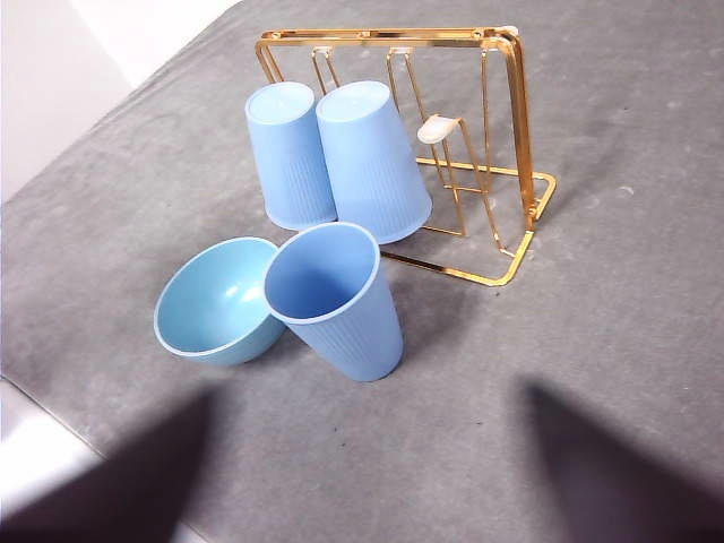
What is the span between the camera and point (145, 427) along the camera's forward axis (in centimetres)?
43.1

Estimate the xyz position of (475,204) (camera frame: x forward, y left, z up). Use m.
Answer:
(0.469, -0.096, 0.061)

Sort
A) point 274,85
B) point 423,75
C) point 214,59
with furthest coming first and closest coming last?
point 214,59 > point 423,75 > point 274,85

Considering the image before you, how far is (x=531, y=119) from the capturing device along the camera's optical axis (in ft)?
1.70

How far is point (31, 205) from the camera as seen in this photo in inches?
29.30

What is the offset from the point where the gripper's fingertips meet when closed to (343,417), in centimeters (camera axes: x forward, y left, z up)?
(25.5, 2.2, -8.0)

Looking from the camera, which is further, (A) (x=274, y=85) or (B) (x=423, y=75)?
(B) (x=423, y=75)

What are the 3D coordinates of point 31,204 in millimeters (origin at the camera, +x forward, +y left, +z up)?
(747, 496, 96)

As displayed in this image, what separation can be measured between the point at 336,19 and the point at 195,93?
25.1 centimetres

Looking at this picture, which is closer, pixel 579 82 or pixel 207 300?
pixel 207 300

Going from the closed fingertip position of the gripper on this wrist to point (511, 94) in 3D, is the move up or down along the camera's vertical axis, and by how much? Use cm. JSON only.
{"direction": "up", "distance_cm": 14.5}

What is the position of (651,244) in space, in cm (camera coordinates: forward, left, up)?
(38.6, -21.0, 1.9)

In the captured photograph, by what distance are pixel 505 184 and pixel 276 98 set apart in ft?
0.71

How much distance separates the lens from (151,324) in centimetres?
50.9

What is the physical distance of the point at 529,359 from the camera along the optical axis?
14.18 inches

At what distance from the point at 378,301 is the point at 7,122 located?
46.87 inches

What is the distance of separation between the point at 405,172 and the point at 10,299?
520 mm

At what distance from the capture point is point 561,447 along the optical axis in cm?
8.9

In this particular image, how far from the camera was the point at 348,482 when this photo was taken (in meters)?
0.35

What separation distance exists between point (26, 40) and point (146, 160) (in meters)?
0.71

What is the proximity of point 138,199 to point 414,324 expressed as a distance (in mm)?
442

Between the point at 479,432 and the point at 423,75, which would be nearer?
the point at 479,432

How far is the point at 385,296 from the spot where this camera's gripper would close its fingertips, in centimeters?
21.1

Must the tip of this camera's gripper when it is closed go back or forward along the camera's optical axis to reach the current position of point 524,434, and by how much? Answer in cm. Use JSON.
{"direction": "back", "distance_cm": 1.8}

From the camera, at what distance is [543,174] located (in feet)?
1.52

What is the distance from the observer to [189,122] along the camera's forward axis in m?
0.75

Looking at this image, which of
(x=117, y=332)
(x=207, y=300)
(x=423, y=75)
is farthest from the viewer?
(x=423, y=75)
